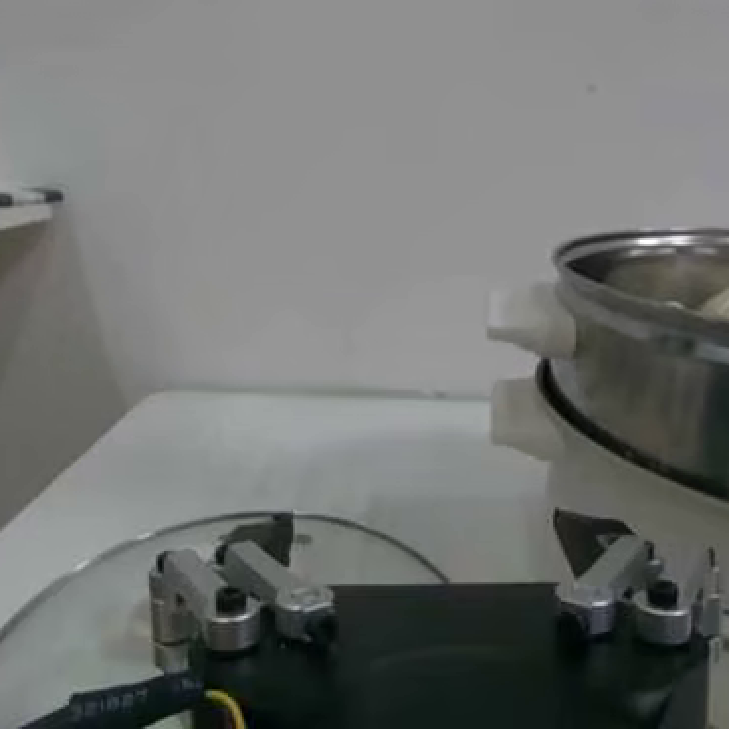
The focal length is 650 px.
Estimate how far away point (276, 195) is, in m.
0.675
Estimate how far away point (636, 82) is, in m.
0.610
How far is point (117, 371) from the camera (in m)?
0.751
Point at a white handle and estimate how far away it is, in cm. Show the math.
Location: (529, 319)
Edge pixels: (488, 319), (573, 319)
Apparent size = 573 - 488 = 85 px
Real size ≈ 4.3 cm
Depth = focal length × real size / apparent size = 650 × 4.3 / 85 = 32.9 cm
